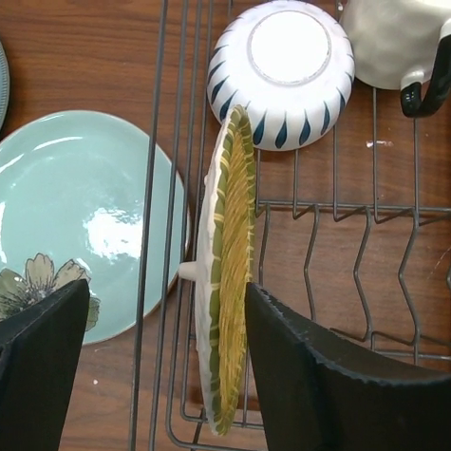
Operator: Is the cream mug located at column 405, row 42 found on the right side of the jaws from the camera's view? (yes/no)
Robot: yes
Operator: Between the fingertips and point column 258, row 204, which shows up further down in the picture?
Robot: the fingertips
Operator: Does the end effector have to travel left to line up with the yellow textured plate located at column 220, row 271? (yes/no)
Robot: no
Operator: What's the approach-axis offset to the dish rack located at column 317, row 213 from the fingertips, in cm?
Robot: 13.0 centimeters
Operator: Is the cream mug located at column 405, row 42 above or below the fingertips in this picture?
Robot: above
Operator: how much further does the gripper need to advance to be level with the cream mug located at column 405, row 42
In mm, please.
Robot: 171 millimeters
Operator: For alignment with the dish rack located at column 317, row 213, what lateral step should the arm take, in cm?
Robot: 11.7 centimeters to the right
